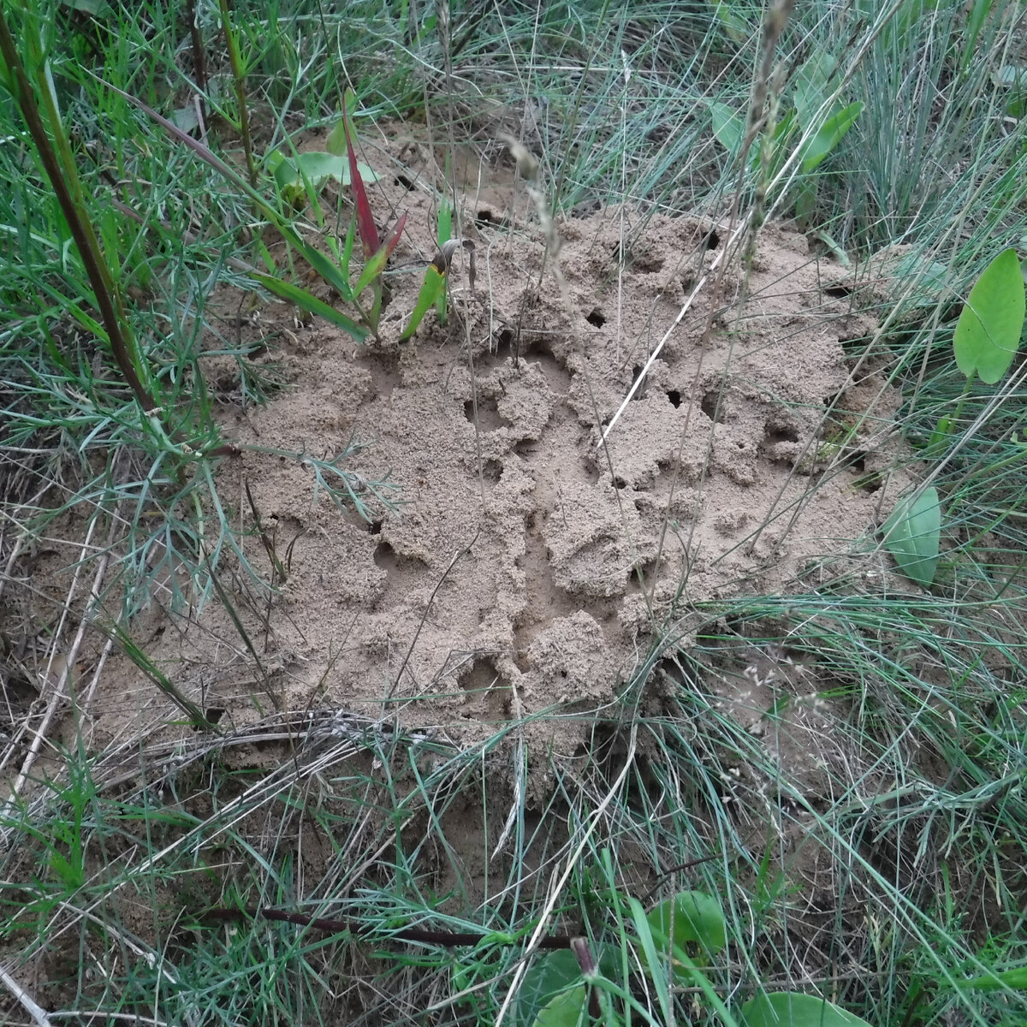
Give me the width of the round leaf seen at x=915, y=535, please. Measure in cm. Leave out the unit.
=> 2.5
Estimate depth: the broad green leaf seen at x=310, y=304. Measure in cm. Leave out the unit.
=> 61.1
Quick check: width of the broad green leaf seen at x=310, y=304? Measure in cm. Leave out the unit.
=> 0.8
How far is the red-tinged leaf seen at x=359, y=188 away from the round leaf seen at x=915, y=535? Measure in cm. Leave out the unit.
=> 30.1
